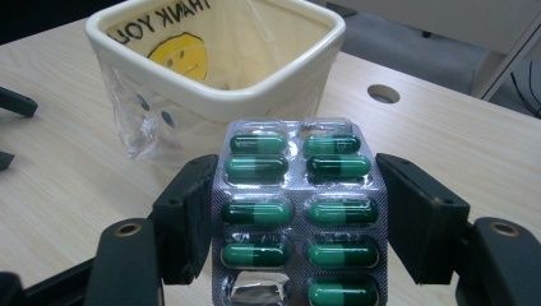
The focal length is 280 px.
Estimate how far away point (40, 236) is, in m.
0.238
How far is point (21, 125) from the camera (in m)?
0.324
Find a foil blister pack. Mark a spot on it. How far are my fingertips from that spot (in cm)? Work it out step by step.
Where the fingertips would meet: at (292, 169), depth ≈ 11.2 cm
Foil blister pack: at (299, 191), depth ≈ 7.9 cm
Ahead = object depth - fingertip depth = 7.9 - 11.2 = -3.3 cm
Right of the fingertips ≈ -0.1 cm
Down from the fingertips ≈ 0.5 cm
Total distance = √(ahead² + right² + down²) = √((-3.3)² + (-0.1)² + 0.5²) = 3.3 cm
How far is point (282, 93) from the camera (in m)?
0.175
